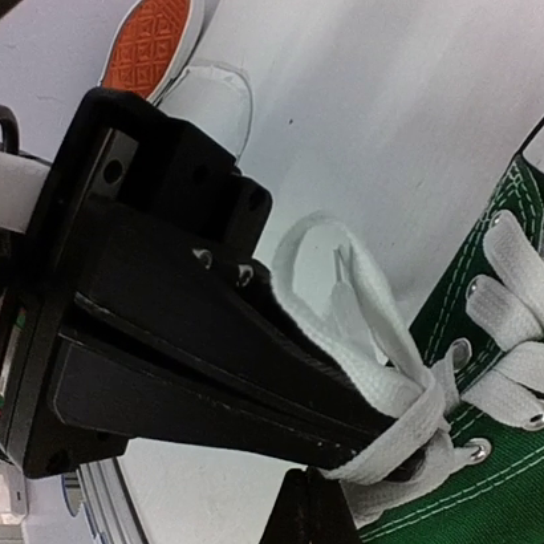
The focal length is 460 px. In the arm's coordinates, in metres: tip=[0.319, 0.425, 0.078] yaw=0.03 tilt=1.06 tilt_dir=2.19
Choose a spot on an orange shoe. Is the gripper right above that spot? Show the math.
Orange shoe: pixel (158, 32)
Spot straight below the gripper: (372, 472)
Error right in the picture ≈ -0.252 m
Error up in the picture ≈ 0.363 m
Picture right, in the arm's axes = (cos(yaw), sin(yaw)) = (cos(0.03), sin(0.03)) = (1.000, 0.030)
Picture up, in the arm's axes = (-sin(yaw), cos(yaw)) = (-0.030, 1.000)
Move = error right × picture right + error up × picture up = -0.252 × (1.000, 0.030) + 0.363 × (-0.030, 1.000) = (-0.263, 0.355) m
Target = tip + move = (0.319, 0.425) + (-0.263, 0.355) = (0.056, 0.780) m
Length of the move = √((-0.263)² + 0.355²) = 0.442 m
Lined up (within 0.02 m)? 0.442 ≥ 0.02, so no
